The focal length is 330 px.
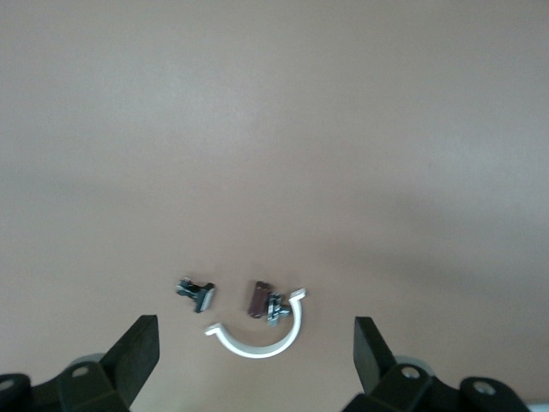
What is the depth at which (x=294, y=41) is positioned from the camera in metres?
0.536

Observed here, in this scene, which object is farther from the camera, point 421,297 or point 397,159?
point 421,297

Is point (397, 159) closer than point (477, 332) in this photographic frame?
Yes

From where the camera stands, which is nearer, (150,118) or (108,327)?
(150,118)

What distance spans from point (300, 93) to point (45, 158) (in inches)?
18.74

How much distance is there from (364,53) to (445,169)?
23.2cm

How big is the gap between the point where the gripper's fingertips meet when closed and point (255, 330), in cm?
49.5

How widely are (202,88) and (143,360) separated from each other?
505 mm

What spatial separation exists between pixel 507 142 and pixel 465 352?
379mm

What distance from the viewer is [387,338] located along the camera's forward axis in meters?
0.613

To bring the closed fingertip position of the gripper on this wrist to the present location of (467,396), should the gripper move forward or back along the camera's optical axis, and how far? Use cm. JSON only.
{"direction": "back", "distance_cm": 7.1}

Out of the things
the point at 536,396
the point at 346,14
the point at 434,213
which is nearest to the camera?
the point at 346,14

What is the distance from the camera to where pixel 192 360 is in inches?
25.63

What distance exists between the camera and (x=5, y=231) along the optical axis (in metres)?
0.632

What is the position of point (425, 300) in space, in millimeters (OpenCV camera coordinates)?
(268, 164, 595)

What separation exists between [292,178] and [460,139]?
11.18 inches

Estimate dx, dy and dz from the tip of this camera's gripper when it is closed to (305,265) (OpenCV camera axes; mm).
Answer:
(62, 39, 436)

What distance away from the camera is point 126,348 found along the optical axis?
0.121m

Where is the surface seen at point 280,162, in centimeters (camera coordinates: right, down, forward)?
(0.5, -8.1, 57.2)

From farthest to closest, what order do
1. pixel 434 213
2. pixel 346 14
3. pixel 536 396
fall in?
1. pixel 536 396
2. pixel 434 213
3. pixel 346 14

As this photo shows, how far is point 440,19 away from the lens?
0.515 meters

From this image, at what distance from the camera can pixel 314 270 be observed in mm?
601

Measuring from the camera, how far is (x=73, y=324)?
2.154 feet

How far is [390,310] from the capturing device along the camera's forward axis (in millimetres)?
603

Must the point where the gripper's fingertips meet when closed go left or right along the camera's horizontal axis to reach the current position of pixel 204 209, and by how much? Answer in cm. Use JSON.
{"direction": "left", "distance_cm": 12.0}

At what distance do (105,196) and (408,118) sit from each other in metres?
0.550

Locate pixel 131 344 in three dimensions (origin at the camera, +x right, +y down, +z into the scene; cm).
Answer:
(-5.5, 5.1, 12.4)
